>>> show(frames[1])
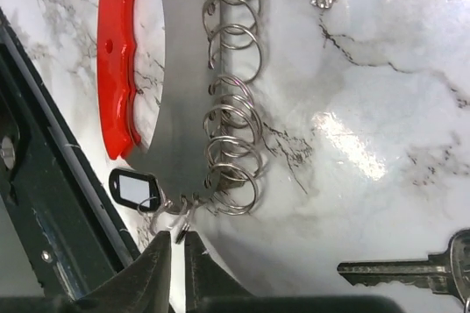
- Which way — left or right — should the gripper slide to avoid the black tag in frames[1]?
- right
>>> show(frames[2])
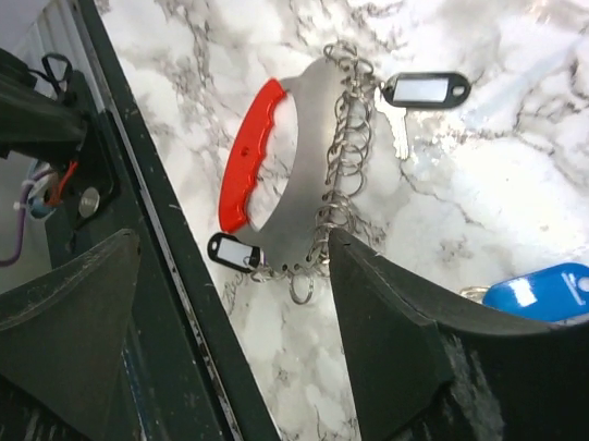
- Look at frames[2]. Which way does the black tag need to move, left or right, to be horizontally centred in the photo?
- left
